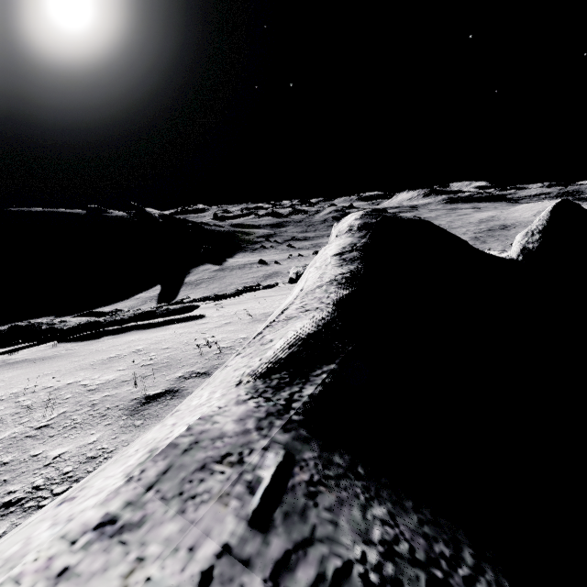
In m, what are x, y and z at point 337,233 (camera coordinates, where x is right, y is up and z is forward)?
(0.68, 0.94, 4.59)

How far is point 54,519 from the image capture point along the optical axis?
0.98m

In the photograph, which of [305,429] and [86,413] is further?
[86,413]

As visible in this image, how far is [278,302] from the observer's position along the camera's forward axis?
6.53 metres

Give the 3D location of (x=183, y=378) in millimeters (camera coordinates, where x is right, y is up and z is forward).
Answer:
(-924, -715, 2475)

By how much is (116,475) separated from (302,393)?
0.83 meters

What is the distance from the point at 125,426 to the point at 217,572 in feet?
4.43

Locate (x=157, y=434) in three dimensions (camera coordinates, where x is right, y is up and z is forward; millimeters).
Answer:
(-639, -660, 1376)

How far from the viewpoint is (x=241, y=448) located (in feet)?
3.84

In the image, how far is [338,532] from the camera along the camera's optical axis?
0.90 metres

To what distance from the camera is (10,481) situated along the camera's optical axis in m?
1.43

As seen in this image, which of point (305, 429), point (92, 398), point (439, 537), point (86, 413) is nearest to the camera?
point (439, 537)

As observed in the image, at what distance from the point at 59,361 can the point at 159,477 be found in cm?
315

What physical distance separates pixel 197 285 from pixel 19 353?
174 feet

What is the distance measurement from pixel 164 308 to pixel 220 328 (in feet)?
6.61

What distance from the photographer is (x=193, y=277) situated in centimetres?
6281

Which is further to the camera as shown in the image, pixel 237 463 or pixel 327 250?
pixel 327 250

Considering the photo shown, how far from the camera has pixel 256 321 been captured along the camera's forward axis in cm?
431

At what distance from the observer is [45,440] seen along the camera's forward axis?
1.74m

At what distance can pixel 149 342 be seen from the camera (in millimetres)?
3752

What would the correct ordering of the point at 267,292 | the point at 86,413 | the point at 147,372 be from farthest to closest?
1. the point at 267,292
2. the point at 147,372
3. the point at 86,413

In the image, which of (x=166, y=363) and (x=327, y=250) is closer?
(x=166, y=363)

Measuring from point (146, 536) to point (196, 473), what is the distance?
9.0 inches
